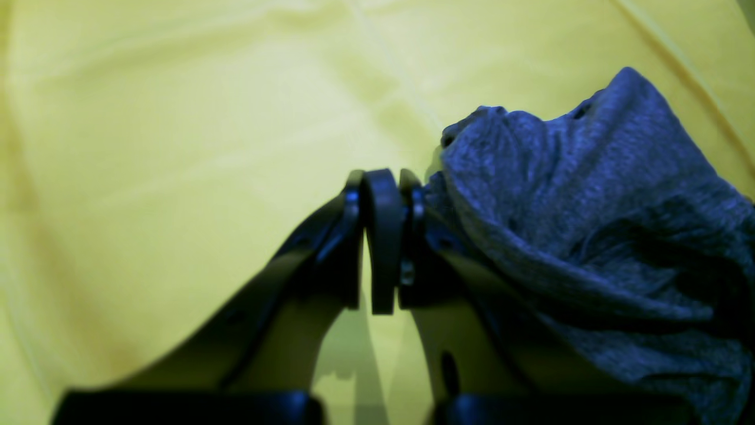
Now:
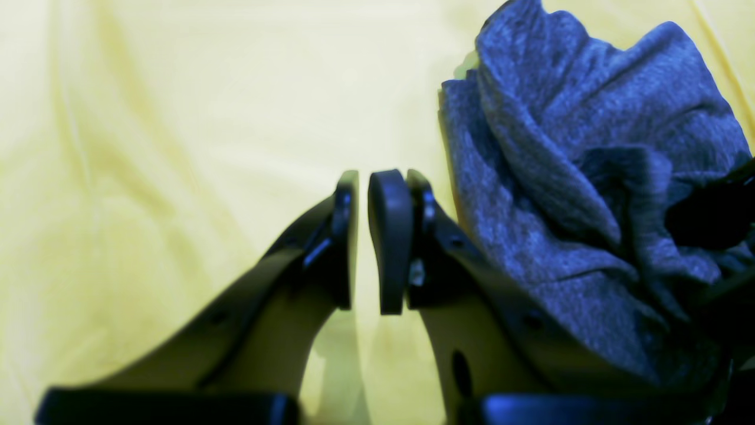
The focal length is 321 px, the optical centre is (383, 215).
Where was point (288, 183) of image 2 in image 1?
hidden
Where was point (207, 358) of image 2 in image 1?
on the gripper
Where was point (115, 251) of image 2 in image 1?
out of view
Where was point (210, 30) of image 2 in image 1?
[174, 206]
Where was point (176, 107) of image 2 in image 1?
[152, 298]
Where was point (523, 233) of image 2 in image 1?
hidden
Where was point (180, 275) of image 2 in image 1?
out of view
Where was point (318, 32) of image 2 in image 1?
[281, 177]
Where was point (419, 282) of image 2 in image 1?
on the gripper
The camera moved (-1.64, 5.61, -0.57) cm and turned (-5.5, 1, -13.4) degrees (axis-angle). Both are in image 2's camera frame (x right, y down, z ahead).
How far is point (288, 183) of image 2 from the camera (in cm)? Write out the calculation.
Match in image 1: hidden, so can't triangulate
Depth by eye ≈ 17.2 cm
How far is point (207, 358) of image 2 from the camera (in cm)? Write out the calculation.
Match in image 1: it moves with the camera, so can't triangulate
Depth by eye ≈ 5.2 cm
